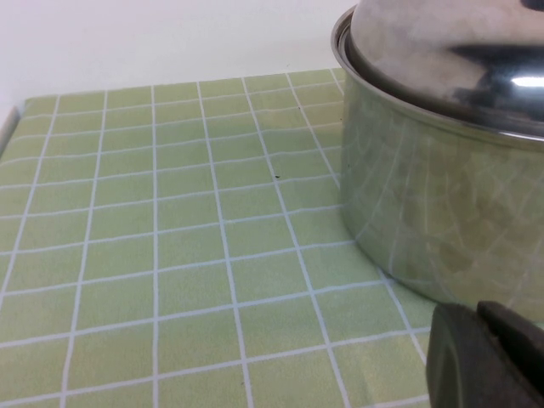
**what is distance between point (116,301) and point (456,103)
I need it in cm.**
Roughly 22.7 centimetres in a straight line.

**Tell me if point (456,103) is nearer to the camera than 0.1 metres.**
Nope

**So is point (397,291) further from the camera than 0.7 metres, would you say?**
Nope

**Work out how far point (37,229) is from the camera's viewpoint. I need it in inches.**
Around 14.9 inches.

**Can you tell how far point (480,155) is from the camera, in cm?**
I'd estimate 24.0 centimetres.

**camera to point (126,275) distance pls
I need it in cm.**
About 33.9 centimetres from the camera.

